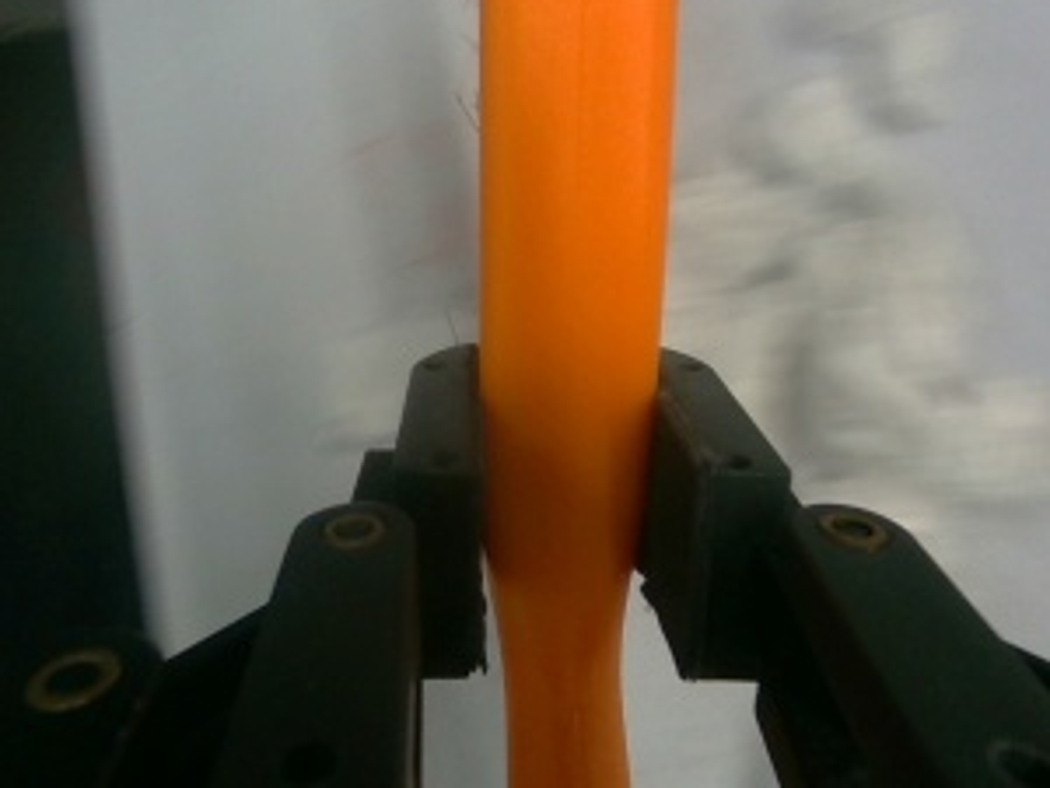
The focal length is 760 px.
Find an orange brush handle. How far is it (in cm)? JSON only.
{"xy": [575, 1], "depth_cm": 7.8}
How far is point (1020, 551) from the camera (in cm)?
19.3
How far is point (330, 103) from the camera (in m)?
0.242
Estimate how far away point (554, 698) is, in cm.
9.7
